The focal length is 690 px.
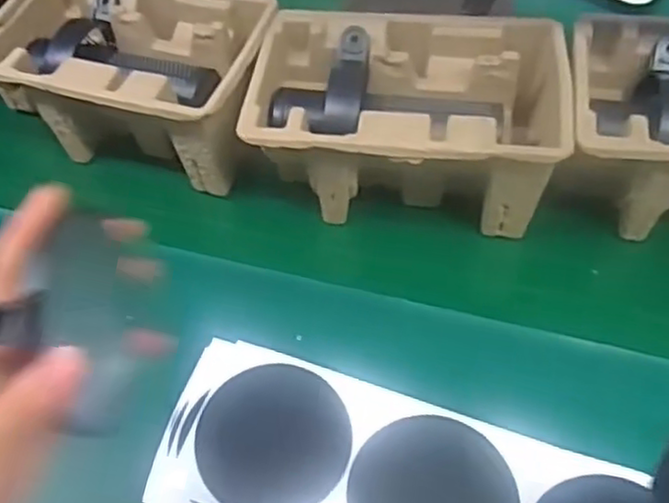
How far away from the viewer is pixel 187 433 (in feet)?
1.414

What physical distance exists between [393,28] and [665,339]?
0.323 metres

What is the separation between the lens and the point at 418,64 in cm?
56.1

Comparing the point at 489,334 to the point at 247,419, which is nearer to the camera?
the point at 247,419

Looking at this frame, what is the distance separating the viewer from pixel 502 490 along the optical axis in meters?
0.399

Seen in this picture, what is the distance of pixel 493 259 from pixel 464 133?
138 millimetres

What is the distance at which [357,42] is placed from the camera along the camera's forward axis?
542mm

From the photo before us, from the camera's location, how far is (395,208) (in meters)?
0.585

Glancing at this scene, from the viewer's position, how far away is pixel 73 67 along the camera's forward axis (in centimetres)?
52.6

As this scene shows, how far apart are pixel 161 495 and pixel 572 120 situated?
362 millimetres

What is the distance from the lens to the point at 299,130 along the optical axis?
1.584 feet

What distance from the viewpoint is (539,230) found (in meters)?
0.554

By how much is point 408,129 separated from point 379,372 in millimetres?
180

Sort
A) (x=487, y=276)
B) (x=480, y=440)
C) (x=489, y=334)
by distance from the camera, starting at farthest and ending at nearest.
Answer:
(x=487, y=276) → (x=489, y=334) → (x=480, y=440)

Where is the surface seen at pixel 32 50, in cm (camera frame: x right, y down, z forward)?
(-25.7, -17.1, 57.0)

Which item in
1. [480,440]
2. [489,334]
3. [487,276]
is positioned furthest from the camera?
[487,276]

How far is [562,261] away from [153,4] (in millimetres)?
406

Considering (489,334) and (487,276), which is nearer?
(489,334)

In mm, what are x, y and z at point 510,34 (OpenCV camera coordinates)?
(134, -168, 545)

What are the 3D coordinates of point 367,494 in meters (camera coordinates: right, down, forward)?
(0.018, 0.143, 0.409)

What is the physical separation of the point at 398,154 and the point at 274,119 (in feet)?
0.352

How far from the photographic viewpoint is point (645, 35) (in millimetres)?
533
